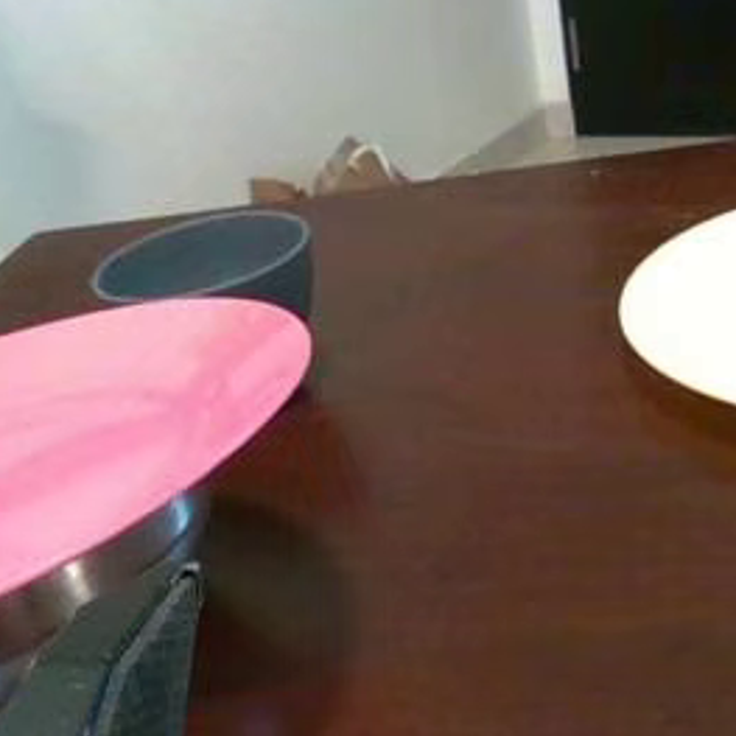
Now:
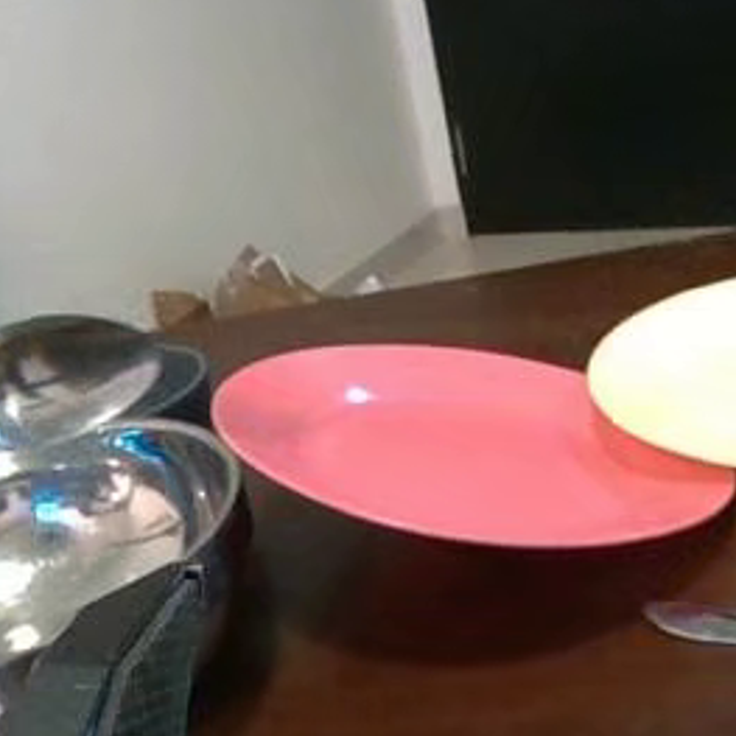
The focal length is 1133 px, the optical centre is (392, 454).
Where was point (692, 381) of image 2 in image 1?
out of view
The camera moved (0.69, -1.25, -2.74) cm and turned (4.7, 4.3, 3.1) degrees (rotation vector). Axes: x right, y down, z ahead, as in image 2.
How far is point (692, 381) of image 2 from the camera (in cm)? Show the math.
In image 1: out of view, so can't triangulate
Depth ≈ 49.9 cm
